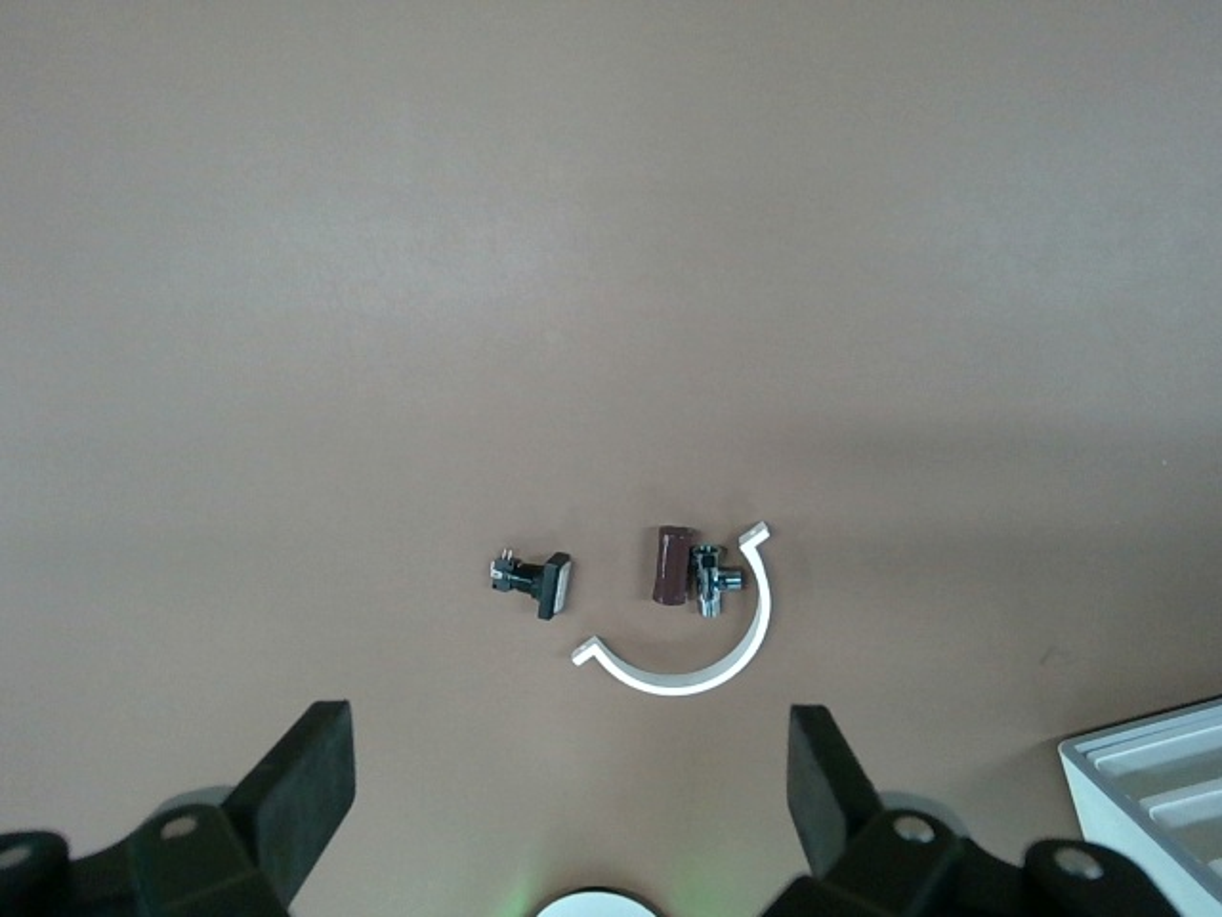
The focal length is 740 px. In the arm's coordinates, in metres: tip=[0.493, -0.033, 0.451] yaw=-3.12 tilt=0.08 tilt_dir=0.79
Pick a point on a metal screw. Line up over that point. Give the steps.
Metal screw: pixel (1075, 860)
Going straight down, the gripper lands at: (636, 463)
Offset right in the image: about 0.074 m
Offset up in the image: about 0.019 m (measured in the arm's xy plane; from this camera angle, the point appears below the landing spot)
Image right, in the arm's axes = (cos(yaw), sin(yaw)) = (cos(-3.12), sin(-3.12)) = (-1.000, -0.022)
Image up, in the arm's axes = (-sin(yaw), cos(yaw)) = (0.022, -1.000)
Move = offset right * image right + offset up * image up = 0.074 * (-1.000, -0.022) + 0.019 * (0.022, -1.000) = (-0.074, -0.021) m
New position = tip + move = (0.493, -0.033) + (-0.074, -0.021) = (0.419, -0.054) m
Distance to move = sqrt((-0.074)^2 + (-0.021)^2) = 0.077 m
Lined up before the move (within 0.02 m)? 0.077 >= 0.02, so no
